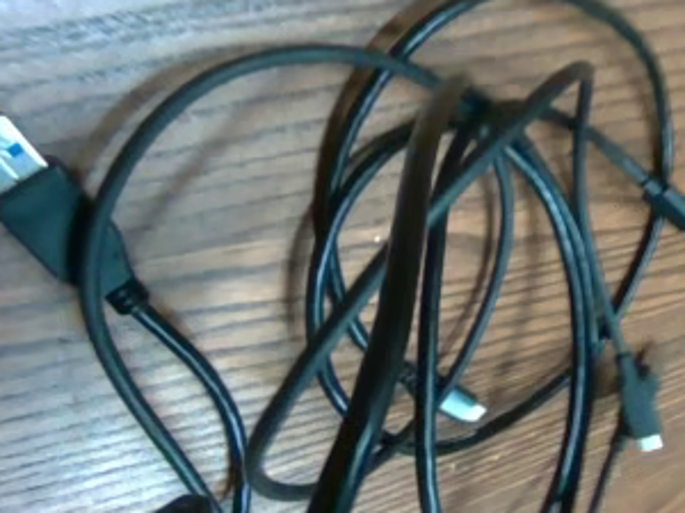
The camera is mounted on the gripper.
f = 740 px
- pixel column 172, row 441 to the USB plug near column 5, row 163 straight line: 3 inches
- the USB plug near column 5, row 163 distance to camera: 7 inches
- sensor-to-pixel column 115, row 30 distance: 7 inches
- pixel column 117, row 222 depth value: 7 inches
- pixel column 300, row 35 depth: 7 inches
- pixel column 172, row 441 distance from viewpoint: 8 inches
- range to pixel column 238, row 263: 8 inches
